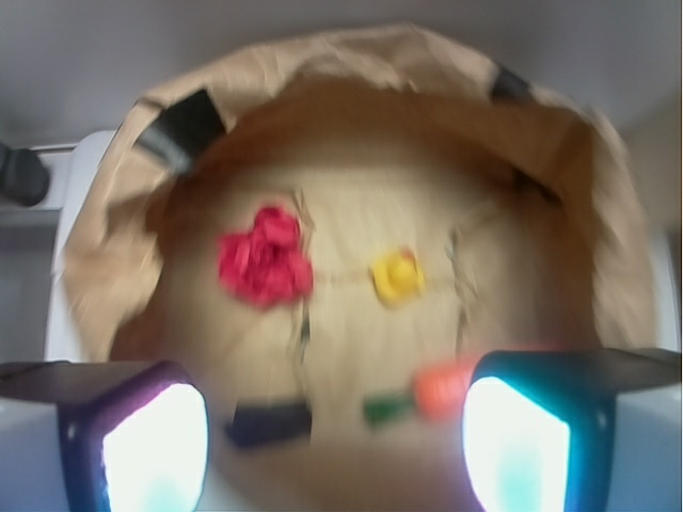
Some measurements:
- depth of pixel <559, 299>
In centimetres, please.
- 20.8 centimetres.
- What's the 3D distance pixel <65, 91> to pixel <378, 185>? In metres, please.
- 0.211 metres.
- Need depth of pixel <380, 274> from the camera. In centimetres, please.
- 21.8 centimetres.
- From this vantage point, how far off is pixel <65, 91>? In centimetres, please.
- 20.9 centimetres.
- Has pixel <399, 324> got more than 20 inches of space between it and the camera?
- No.
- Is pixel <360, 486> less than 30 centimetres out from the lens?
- Yes.
